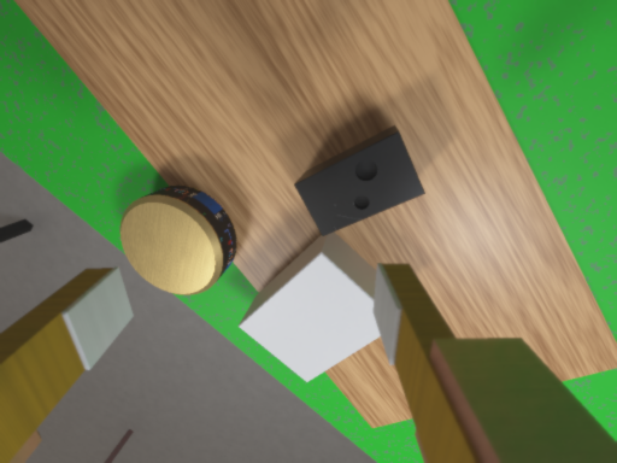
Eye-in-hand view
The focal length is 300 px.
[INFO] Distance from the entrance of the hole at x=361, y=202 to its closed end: 0.5 cm
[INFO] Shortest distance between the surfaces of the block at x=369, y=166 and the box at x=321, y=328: 0.9 cm
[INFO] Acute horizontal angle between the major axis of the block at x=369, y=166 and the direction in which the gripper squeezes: 28°
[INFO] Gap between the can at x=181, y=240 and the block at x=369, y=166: 7.2 cm
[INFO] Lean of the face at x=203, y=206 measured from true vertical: 1°
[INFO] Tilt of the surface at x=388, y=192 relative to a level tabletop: 0°
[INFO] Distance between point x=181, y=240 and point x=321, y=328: 12.0 cm
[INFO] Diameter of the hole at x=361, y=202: 0.9 cm
